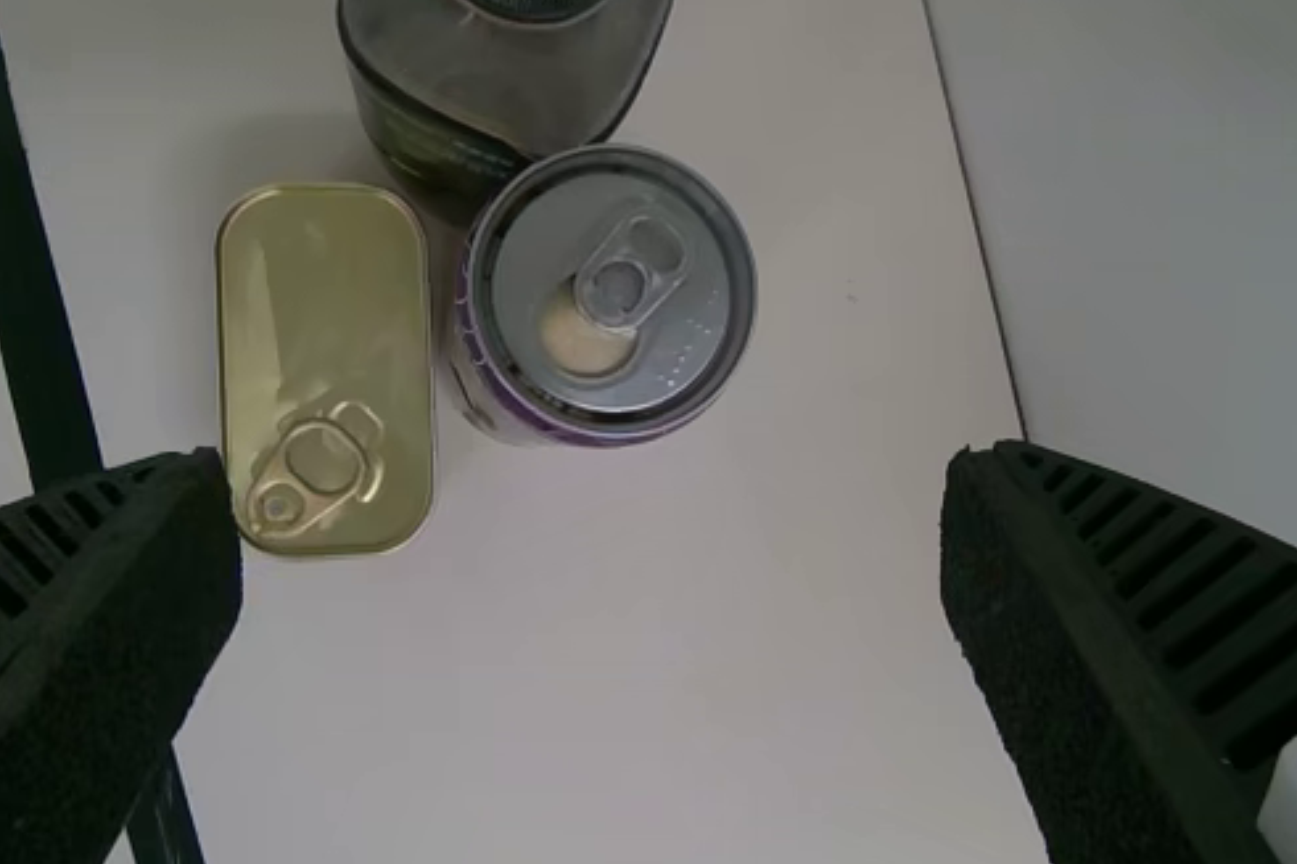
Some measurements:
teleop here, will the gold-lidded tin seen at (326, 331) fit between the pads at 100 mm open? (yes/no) yes
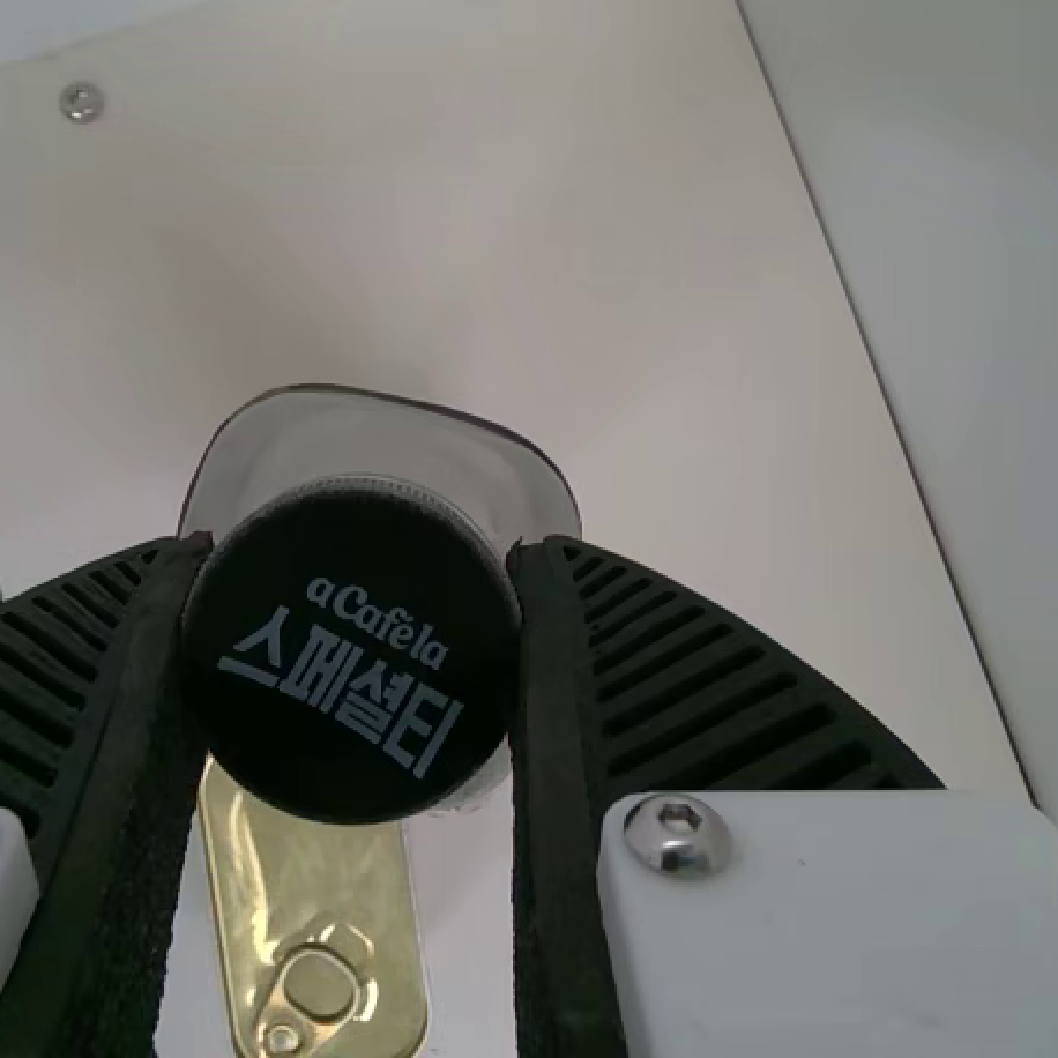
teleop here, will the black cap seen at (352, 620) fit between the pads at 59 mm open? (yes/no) yes
